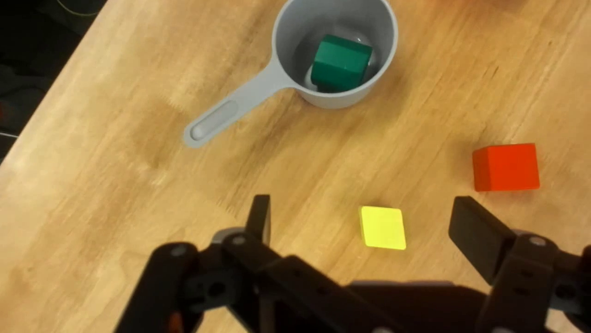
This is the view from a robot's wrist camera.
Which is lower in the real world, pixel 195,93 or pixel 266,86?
pixel 195,93

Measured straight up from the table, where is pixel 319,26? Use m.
approximately 0.016 m

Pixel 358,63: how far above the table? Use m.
approximately 0.042 m

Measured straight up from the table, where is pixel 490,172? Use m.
approximately 0.029 m

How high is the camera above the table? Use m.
approximately 0.284 m

